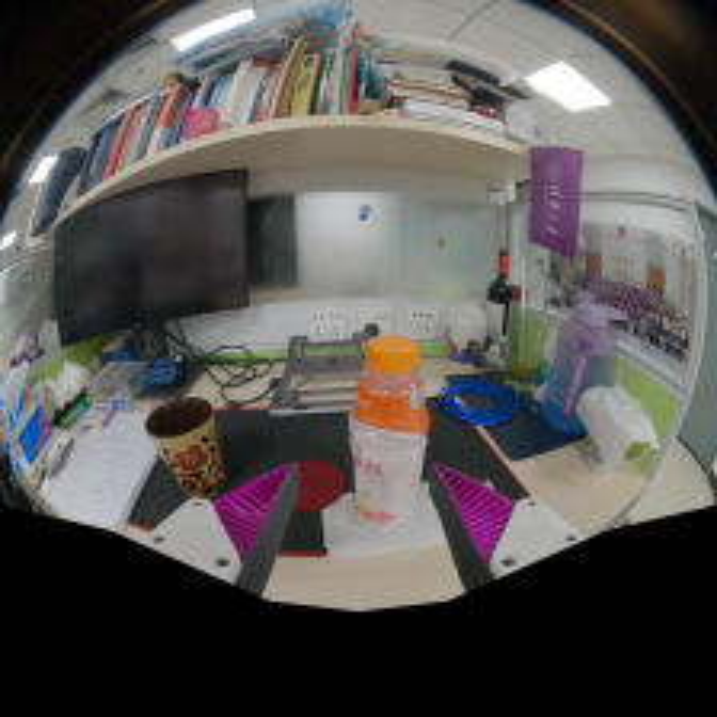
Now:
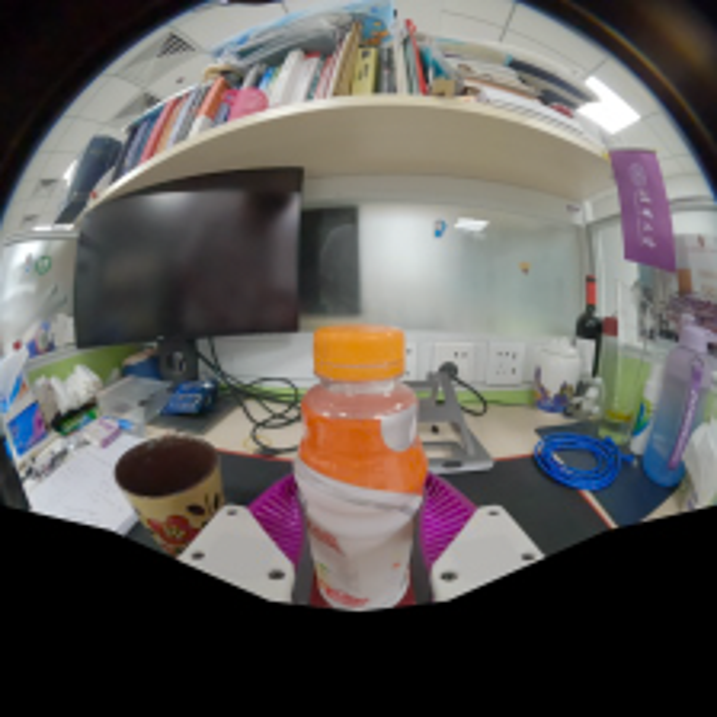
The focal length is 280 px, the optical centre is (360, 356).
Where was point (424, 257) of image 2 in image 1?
[350, 237]
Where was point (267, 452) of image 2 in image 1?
[234, 406]
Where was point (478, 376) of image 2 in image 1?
[398, 333]
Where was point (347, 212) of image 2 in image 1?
[285, 200]
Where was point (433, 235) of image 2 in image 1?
[359, 218]
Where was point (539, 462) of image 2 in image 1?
[442, 403]
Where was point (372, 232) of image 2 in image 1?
[307, 218]
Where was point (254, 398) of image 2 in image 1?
[216, 364]
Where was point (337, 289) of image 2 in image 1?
[278, 268]
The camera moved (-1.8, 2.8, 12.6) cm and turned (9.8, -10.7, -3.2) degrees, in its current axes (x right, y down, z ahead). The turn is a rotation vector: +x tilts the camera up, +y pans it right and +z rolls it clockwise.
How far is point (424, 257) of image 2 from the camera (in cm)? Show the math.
Same point in image 1: (350, 237)
Lens distortion: too large to triangulate
Estimated depth ≈ 51.4 cm
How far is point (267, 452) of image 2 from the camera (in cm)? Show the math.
Same point in image 1: (234, 406)
Lens distortion: too large to triangulate
Estimated depth ≈ 36.1 cm
